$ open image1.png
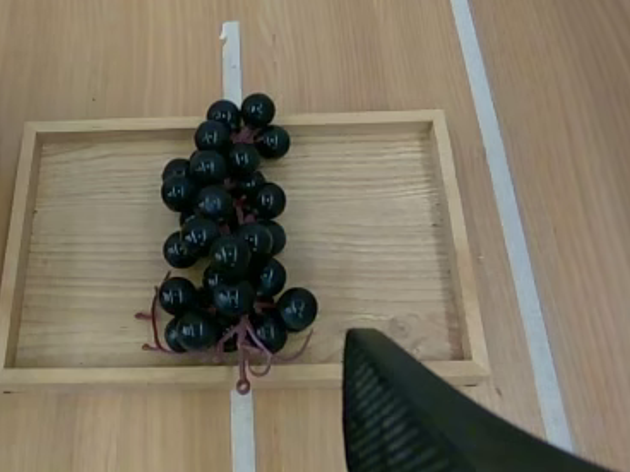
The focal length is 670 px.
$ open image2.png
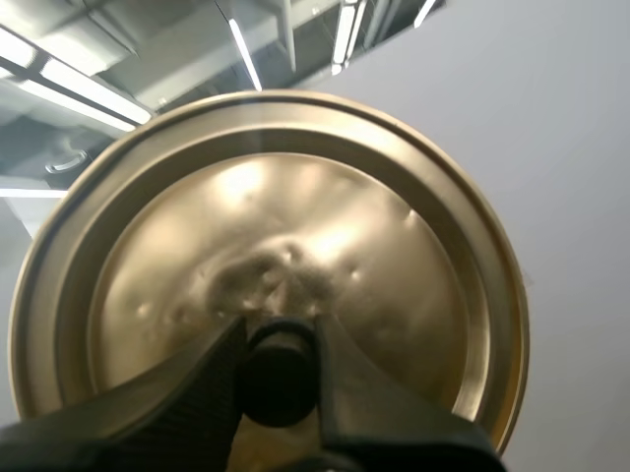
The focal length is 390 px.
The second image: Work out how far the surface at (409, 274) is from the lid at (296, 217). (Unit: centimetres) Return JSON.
{"estimate_cm": 4.6}
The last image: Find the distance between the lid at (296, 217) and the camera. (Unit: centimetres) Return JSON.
{"estimate_cm": 13.9}
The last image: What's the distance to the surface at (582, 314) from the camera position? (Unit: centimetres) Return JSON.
{"estimate_cm": 43.9}
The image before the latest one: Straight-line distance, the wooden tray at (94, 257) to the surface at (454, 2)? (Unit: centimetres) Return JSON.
{"estimate_cm": 30.5}
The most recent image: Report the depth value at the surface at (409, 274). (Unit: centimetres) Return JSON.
{"estimate_cm": 13.9}
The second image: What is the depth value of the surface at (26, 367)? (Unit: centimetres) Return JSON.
{"estimate_cm": 12.8}
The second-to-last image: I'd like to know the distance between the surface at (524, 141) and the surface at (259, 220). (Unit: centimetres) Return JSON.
{"estimate_cm": 18.3}
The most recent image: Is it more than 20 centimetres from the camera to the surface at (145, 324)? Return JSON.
{"estimate": false}
